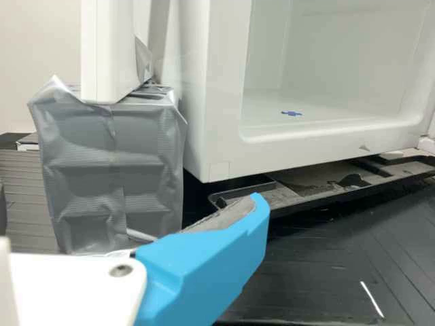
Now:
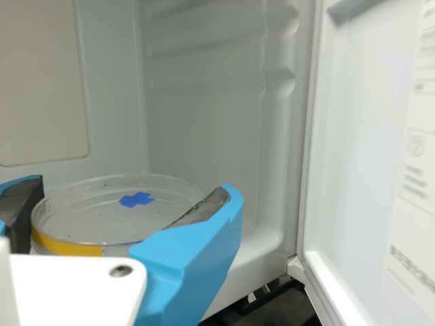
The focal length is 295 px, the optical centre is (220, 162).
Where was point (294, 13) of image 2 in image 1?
out of view
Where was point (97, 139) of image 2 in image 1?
[264, 47]
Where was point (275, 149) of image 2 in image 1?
out of view
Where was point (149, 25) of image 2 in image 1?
out of view
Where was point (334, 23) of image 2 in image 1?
out of view
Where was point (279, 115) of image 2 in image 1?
out of view
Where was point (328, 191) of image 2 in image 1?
out of view
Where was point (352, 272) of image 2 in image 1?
out of view
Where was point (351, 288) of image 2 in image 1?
out of view
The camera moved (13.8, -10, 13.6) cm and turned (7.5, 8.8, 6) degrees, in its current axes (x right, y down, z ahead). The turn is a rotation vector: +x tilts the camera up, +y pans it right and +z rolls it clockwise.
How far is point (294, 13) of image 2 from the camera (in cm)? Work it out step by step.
In image 1: out of view, so can't triangulate
Depth ≈ 22.3 cm
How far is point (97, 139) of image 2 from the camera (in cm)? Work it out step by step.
In image 1: (264, 47)
Lens distortion: small
Corrected for the turn = (264, 47) rotated by (-7.5, -8.8, -6) degrees = (208, 89)
Parallax in x = 208 - 97 = 111 px
Pixels from centre = 208 - 220 = -12 px
Depth = (focal length · move right - pixels from centre · move ahead) / parallax = (295 · 13.8 - (-12) · 13.6) / 111 = (4071 - (-163.2)) / 111 = 4234.2 / 111 = 38.1 cm
